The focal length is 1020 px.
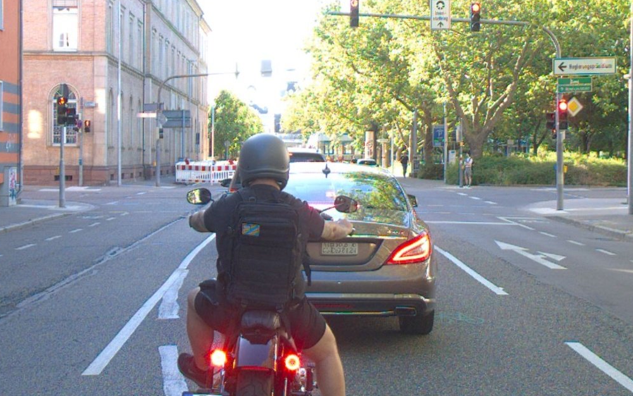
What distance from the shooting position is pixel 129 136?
180ft

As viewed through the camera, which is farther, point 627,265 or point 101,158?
point 101,158

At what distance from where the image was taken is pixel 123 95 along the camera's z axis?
175 ft

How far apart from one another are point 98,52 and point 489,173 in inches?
836

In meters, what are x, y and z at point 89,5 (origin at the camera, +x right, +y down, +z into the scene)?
(-10.72, -8.65, 47.80)

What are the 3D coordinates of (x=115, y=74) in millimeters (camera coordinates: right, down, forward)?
(-10034, -5865, 50720)

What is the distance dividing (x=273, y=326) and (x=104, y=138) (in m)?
44.6

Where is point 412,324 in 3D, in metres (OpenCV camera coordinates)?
(0.82, 1.03, 8.80)

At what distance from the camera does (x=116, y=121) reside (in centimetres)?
5079

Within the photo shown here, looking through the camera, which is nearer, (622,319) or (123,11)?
(622,319)

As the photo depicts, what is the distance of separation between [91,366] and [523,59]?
58503 millimetres

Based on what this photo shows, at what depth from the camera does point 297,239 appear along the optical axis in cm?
474

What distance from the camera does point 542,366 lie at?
767cm

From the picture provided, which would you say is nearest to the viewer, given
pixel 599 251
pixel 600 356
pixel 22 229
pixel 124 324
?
pixel 600 356

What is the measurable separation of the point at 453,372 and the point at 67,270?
7.94m

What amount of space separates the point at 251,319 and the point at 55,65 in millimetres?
45225

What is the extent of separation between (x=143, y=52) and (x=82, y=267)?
46702 millimetres

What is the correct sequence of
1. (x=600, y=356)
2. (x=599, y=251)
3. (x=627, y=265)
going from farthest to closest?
1. (x=599, y=251)
2. (x=627, y=265)
3. (x=600, y=356)

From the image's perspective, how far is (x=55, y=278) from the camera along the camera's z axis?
13.2 metres

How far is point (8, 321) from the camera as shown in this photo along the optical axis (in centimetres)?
969

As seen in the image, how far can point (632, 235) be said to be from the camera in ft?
69.5

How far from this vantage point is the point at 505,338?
28.9 feet
